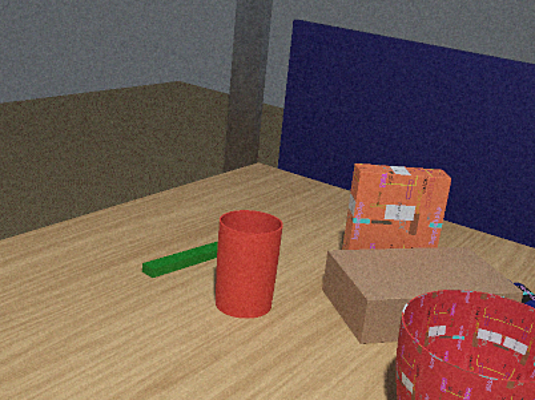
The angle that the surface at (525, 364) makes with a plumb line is 9 degrees.
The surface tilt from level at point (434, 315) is 87 degrees.
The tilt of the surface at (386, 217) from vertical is 0 degrees.
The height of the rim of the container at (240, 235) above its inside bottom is 123 millimeters.
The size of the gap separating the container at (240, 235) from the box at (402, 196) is 145 millimeters.
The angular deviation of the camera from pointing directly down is 70 degrees.
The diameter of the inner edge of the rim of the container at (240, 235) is 82 millimeters.
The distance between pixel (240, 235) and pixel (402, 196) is 285 millimeters.
